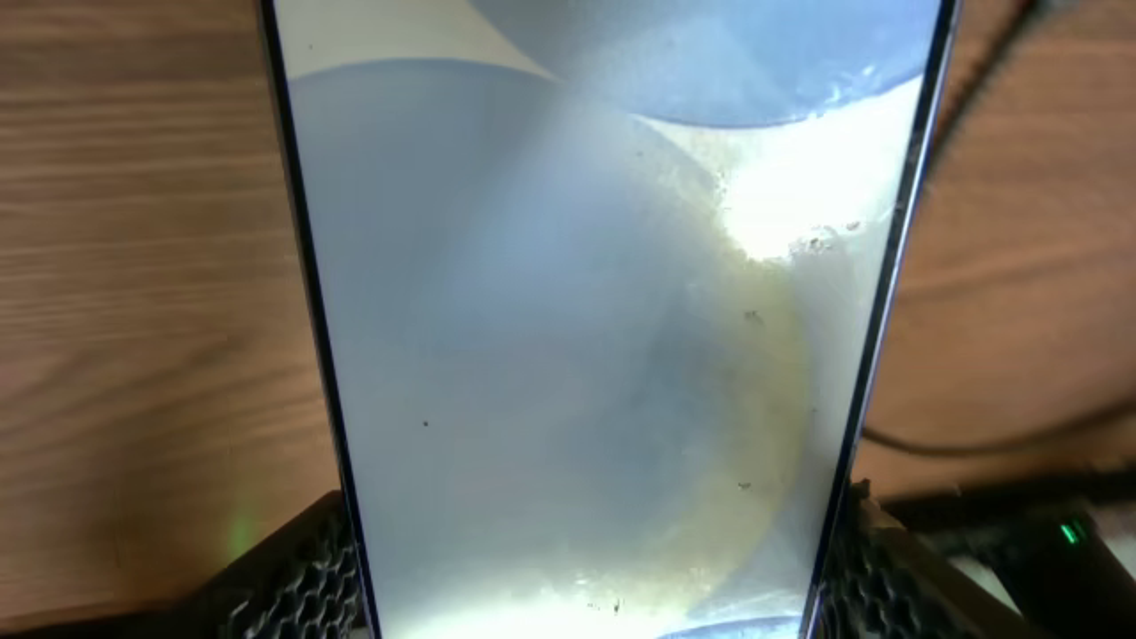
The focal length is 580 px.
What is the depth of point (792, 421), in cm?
8.2
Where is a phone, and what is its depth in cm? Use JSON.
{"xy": [606, 178], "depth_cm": 7.0}
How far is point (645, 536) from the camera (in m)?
0.090
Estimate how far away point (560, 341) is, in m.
0.078
